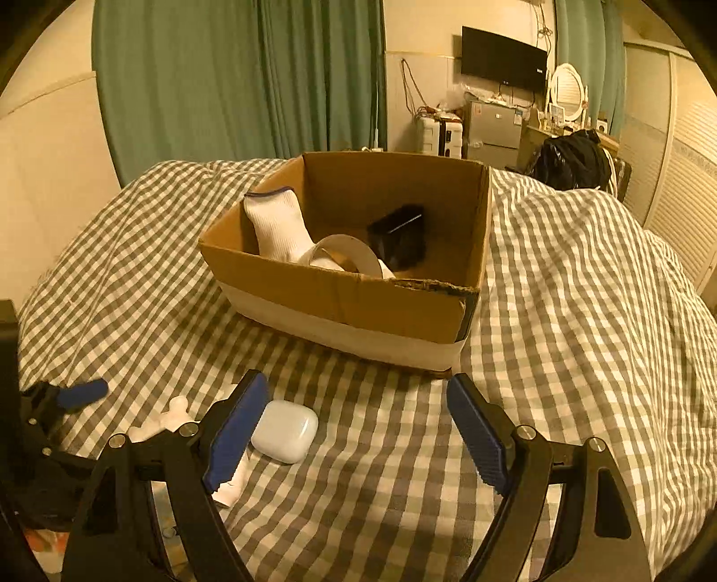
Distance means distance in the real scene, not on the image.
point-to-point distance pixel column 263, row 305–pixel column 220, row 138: 1467 millimeters.
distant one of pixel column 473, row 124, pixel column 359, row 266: Pixel column 473, row 124.
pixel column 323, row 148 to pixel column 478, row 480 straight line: 2407 millimeters.
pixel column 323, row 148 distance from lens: 2062 millimeters.
